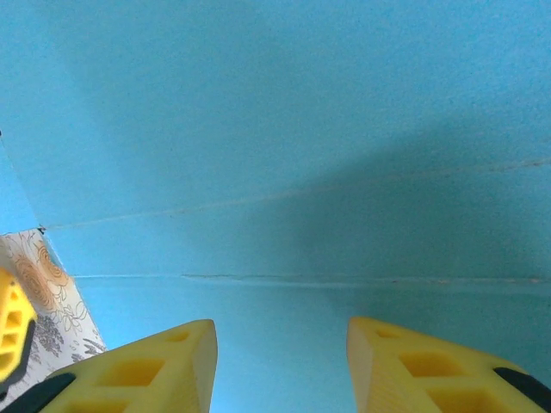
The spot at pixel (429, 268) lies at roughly 8.5 cm from the camera.
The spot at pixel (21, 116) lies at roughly 14.9 cm from the camera.
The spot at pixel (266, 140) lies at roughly 9.4 cm from the camera.
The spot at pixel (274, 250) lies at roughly 10.7 cm from the camera.
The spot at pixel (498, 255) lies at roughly 7.6 cm from the camera.
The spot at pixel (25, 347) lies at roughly 20.4 cm from the camera.
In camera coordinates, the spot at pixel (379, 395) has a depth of 6.8 cm.
